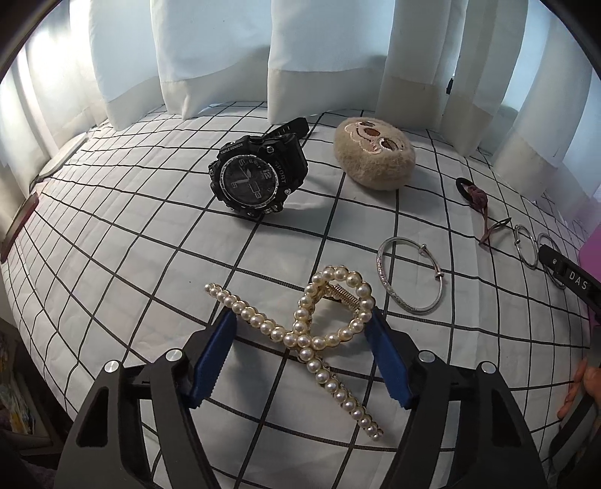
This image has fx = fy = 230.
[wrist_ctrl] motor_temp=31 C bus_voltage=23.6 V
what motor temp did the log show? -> 31 C
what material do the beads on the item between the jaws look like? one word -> Pearl
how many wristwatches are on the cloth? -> There is one wristwatch.
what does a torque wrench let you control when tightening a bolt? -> the tightening torque
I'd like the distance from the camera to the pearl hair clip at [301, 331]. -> 11 cm.
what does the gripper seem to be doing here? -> picking up a hair accessory
